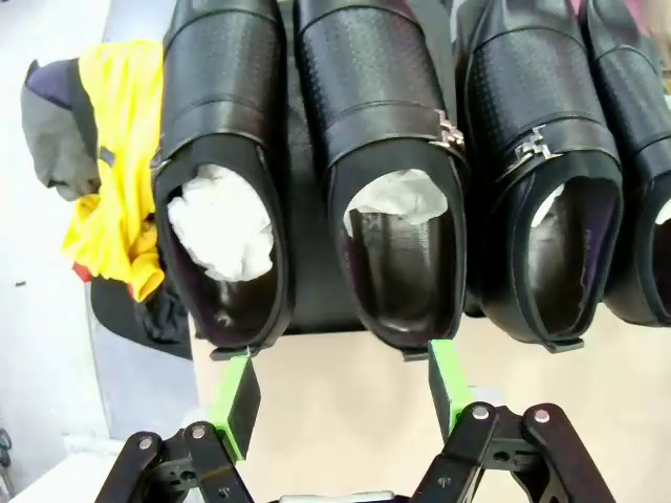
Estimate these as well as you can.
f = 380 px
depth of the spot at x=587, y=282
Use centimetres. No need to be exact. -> 21cm
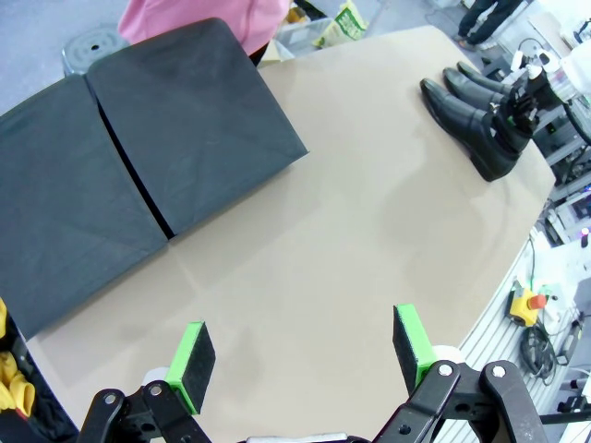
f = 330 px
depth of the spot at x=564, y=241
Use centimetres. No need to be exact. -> 221cm
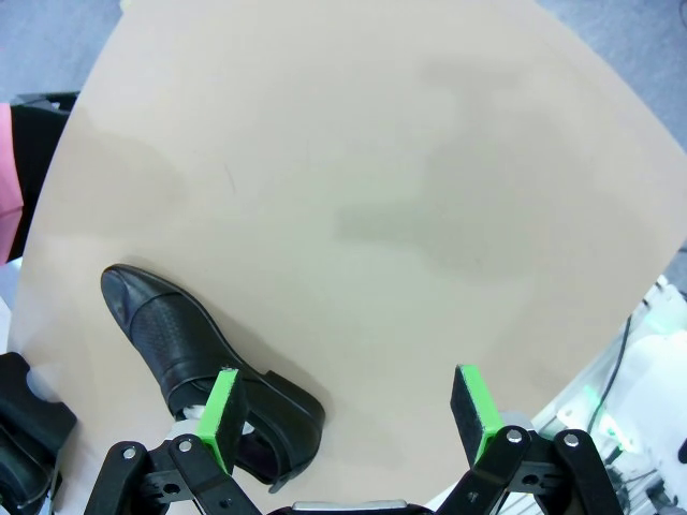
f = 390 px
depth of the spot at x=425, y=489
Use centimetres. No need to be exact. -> 37cm
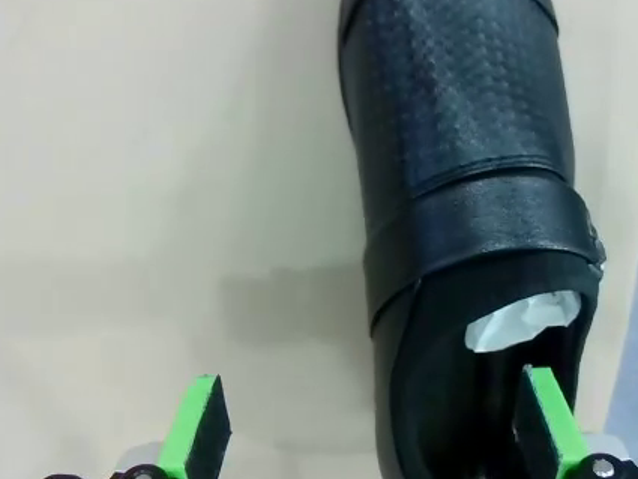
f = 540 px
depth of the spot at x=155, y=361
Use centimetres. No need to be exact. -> 24cm
